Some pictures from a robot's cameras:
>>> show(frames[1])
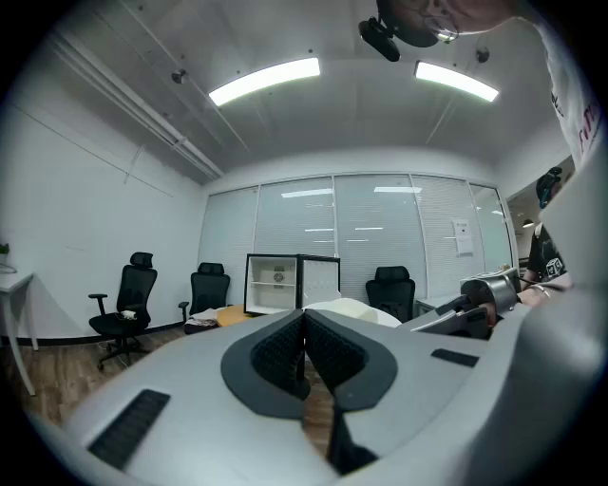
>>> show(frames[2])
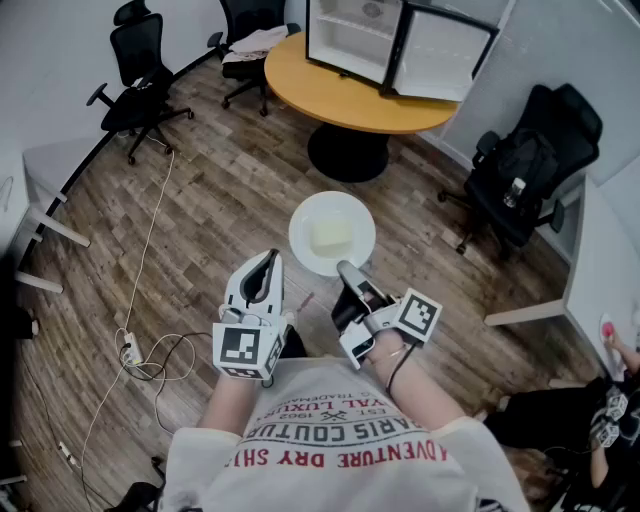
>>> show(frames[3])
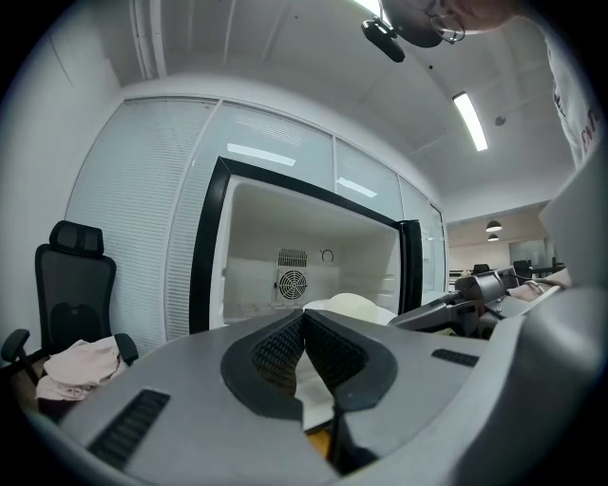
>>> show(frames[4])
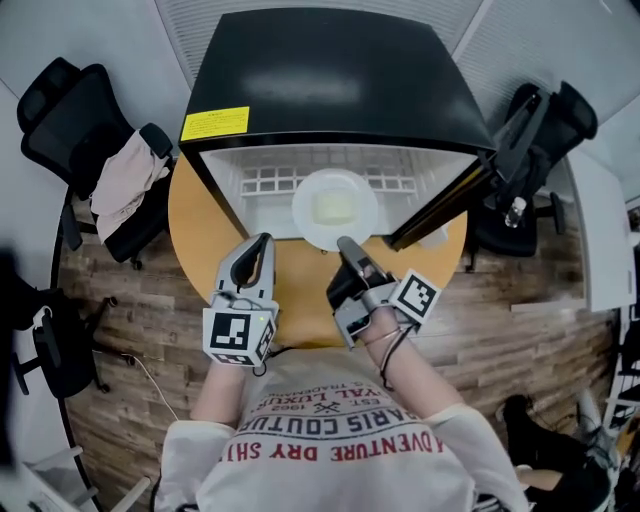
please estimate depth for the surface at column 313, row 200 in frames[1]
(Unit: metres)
I'd estimate 1.82 metres.
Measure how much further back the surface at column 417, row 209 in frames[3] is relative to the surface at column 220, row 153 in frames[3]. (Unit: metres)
Just about 0.98 metres.
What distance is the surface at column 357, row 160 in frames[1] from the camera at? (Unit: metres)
It's about 1.80 metres away.
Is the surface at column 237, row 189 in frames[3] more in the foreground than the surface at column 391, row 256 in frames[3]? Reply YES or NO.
YES
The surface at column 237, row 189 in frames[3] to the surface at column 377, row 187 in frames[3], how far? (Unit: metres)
About 1.60 metres apart.
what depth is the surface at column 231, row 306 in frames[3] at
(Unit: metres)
Roughly 0.28 metres from the viewpoint.
